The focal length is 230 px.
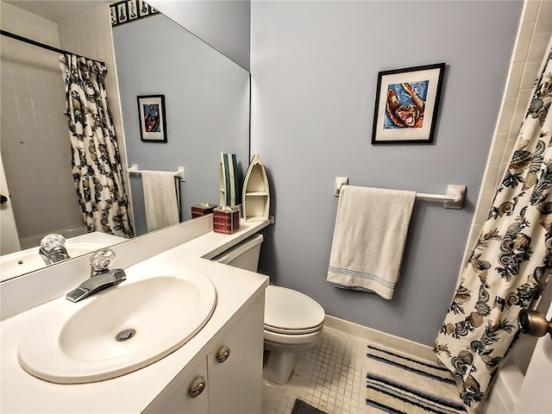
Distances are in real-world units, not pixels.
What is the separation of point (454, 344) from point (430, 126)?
1135mm

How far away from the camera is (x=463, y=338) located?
113cm

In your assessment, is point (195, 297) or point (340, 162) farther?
point (340, 162)

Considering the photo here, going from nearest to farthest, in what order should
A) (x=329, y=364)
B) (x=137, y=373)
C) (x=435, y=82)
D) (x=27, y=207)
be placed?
(x=137, y=373) → (x=27, y=207) → (x=435, y=82) → (x=329, y=364)

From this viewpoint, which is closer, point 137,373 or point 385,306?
point 137,373

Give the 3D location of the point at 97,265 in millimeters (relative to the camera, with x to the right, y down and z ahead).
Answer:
(-565, 184, 710)

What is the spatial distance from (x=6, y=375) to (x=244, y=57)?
164cm

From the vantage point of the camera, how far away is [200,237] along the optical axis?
48.1 inches

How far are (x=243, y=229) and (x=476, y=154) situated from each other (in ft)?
4.15

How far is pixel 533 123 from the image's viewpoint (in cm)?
90

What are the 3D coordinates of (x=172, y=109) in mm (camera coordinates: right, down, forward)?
(-474, -446, 1034)

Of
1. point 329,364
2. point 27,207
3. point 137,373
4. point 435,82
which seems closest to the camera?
point 137,373

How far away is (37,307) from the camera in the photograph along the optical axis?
0.62 meters

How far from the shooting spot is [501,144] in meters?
1.05

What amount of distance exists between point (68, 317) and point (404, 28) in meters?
1.74

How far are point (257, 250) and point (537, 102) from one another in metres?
1.49

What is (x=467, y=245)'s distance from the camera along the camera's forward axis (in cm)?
118

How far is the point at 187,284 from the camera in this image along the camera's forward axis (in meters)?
0.76

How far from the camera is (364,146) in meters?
1.28

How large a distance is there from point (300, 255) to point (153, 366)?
1211 millimetres

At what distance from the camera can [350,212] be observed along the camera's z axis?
1314 millimetres

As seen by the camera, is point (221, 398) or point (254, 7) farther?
point (254, 7)

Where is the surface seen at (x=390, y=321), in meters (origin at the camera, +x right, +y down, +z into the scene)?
(0.73, 0.73, 1.43)
